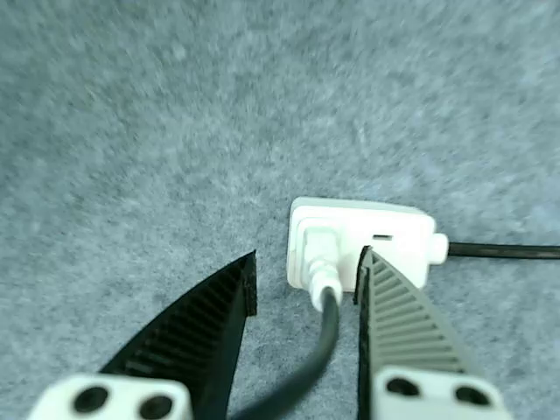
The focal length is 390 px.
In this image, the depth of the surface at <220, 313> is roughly 10.3cm.
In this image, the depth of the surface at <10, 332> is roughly 17.7cm.
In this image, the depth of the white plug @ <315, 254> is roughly 12.9cm.
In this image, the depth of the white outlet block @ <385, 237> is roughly 14.0cm.
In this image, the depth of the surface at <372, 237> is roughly 13.8cm.
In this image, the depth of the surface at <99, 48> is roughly 12.8cm.
